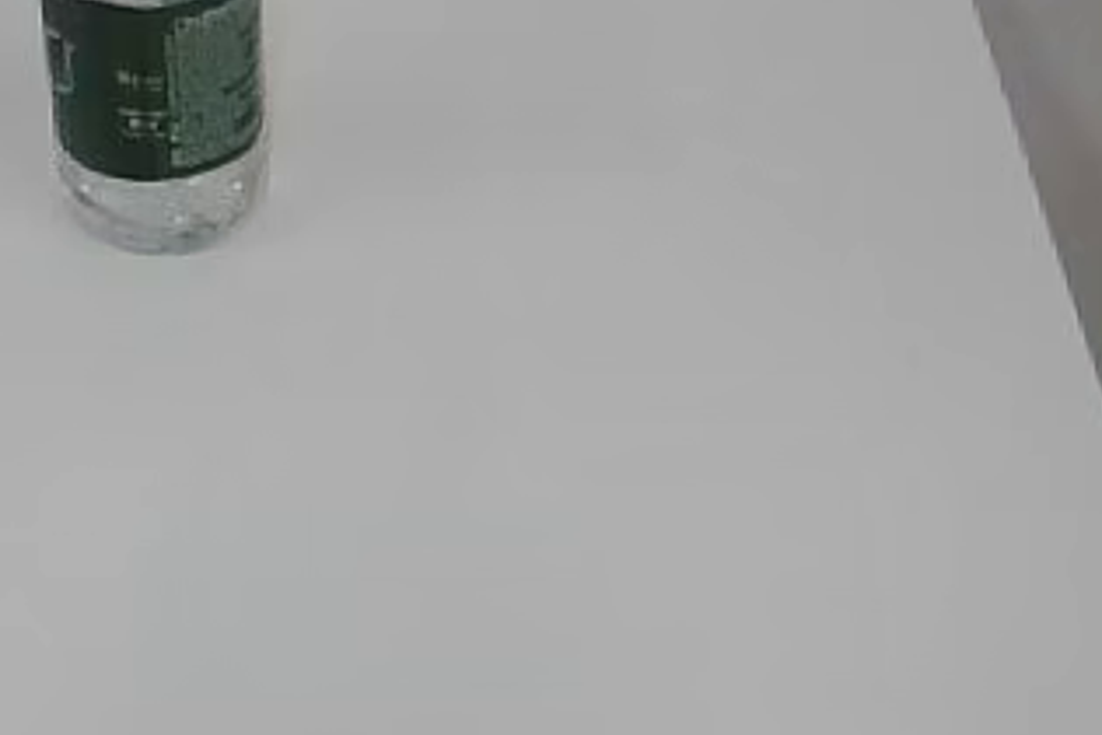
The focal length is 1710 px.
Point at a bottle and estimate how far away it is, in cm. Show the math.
Location: (152, 57)
Endpoints: (45, 49), (261, 42)
Apparent size = sqrt((261 - 45)**2 + (49 - 42)**2) = 216 px
True size ~ 5.9 cm
Depth = focal length * true size / apparent size = 1710 * 5.9 / 216 = 46.7 cm
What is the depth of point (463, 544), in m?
0.449
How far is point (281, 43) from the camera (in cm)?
57.6
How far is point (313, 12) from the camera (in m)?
0.588
